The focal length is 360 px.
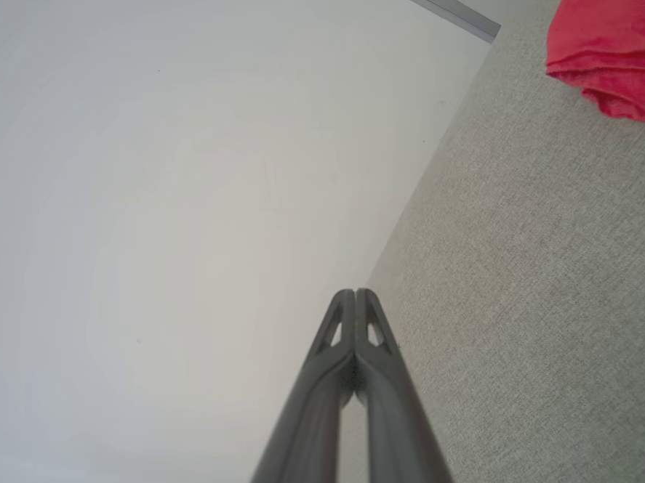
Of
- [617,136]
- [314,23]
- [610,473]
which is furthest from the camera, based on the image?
[314,23]

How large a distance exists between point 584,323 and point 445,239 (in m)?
0.143

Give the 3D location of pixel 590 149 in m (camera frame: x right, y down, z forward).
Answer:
(0.134, -0.047, 0.171)

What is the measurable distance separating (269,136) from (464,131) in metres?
0.371

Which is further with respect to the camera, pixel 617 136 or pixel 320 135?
pixel 320 135

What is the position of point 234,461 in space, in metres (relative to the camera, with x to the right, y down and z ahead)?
(-0.236, 0.588, 0.935)

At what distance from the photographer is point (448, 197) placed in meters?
0.305

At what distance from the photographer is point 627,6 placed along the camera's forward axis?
14.2 centimetres

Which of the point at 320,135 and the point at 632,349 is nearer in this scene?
the point at 632,349

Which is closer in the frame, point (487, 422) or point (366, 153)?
point (487, 422)

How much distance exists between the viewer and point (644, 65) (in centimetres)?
13.5

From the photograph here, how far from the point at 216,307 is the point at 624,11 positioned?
2.417 feet

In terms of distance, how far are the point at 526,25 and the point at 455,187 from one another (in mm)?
132

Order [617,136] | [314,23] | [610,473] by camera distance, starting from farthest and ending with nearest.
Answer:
1. [314,23]
2. [617,136]
3. [610,473]

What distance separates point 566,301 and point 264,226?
0.571 meters

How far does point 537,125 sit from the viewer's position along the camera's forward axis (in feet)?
0.715

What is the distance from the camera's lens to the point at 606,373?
0.132 m

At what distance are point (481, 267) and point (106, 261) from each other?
64.1cm

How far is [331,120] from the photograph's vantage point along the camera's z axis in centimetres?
60.3

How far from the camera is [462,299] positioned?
9.11 inches

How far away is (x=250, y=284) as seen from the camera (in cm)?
72.8

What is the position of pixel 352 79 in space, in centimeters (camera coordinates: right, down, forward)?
(4.7, -25.3, 57.7)

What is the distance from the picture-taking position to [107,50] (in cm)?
52.7
